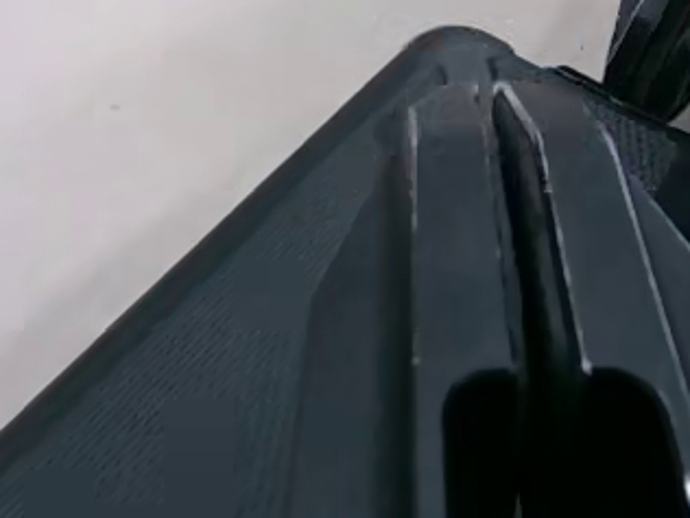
camera range to pixel column 112, row 383 ... 0.15 metres.
camera depth of pixel column 461, row 276 ... 0.06 metres.
pixel column 549, row 245 to pixel column 60, row 479 dist ... 0.11 metres.
pixel column 112, row 383 / pixel column 461, row 276 distance ... 0.10 metres.
pixel column 457, row 40 behind pixel column 324, row 337 (depth) ... 0.13 metres.
nearer of pixel column 60, row 479 and pixel column 549, row 245 ... Pixel column 549, row 245.
